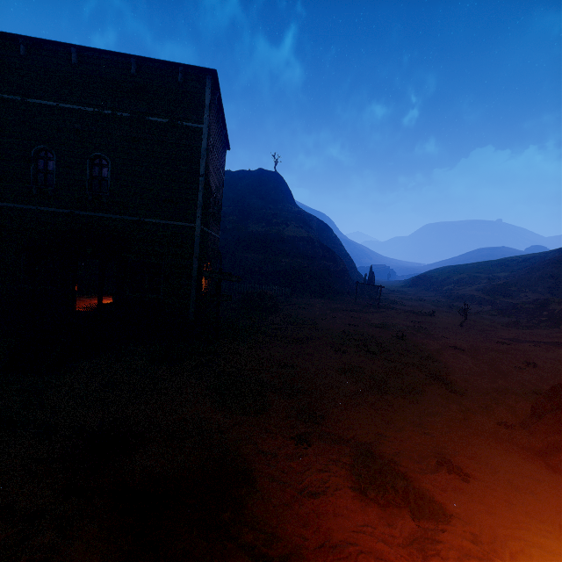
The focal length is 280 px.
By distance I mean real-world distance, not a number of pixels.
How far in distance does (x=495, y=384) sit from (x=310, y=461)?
371 inches

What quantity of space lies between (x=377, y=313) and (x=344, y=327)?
25.5 ft

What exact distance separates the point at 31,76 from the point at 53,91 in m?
0.88

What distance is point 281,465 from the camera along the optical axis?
5.59 meters

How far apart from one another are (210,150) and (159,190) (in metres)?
3.15

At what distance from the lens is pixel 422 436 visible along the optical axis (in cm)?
704

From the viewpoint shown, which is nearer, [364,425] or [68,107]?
[364,425]

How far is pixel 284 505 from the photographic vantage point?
15.4ft

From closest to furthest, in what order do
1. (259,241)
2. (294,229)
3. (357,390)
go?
(357,390)
(259,241)
(294,229)

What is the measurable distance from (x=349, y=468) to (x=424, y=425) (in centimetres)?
310

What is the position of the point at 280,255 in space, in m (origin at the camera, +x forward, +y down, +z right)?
(33.97, -3.03, -0.05)

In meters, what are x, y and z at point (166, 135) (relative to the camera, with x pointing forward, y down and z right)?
(11.35, -5.87, -4.63)

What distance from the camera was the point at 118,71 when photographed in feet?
35.9

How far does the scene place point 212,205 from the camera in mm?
15273

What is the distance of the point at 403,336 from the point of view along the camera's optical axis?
16.9m

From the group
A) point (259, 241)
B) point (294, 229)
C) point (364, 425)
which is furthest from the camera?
point (294, 229)

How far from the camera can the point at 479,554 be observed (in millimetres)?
4207

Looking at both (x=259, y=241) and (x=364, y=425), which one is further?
(x=259, y=241)

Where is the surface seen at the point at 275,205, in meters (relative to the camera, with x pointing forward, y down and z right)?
(50.22, -13.57, -1.02)

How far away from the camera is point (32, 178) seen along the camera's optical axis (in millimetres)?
10906

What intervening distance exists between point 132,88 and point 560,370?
73.8 feet

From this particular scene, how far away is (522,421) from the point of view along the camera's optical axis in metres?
8.02

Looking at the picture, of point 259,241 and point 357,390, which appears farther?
point 259,241
